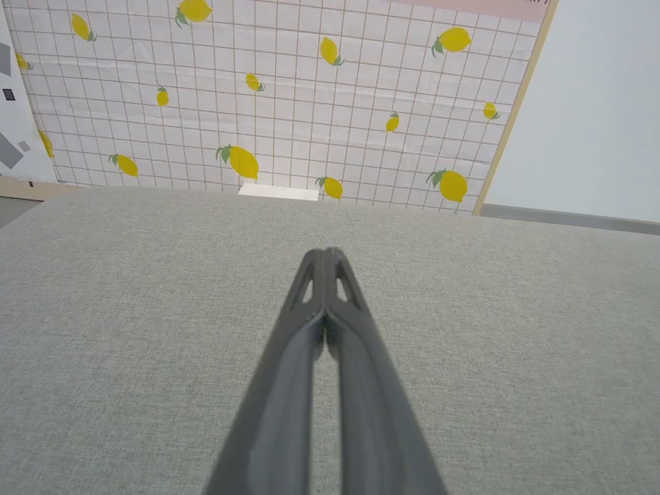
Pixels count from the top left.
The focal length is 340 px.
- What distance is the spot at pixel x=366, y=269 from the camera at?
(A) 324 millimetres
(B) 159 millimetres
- (A) 324 millimetres
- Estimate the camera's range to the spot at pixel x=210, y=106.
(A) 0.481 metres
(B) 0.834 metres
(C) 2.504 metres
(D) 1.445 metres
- (B) 0.834 metres
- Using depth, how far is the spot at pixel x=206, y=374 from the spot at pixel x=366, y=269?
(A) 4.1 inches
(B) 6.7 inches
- (B) 6.7 inches
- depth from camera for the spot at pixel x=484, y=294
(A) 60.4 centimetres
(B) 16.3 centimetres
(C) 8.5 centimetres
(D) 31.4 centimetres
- (D) 31.4 centimetres
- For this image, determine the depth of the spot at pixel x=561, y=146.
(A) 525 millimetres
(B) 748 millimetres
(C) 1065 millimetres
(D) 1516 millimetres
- (C) 1065 millimetres
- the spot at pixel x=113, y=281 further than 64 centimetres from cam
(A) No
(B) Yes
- (A) No
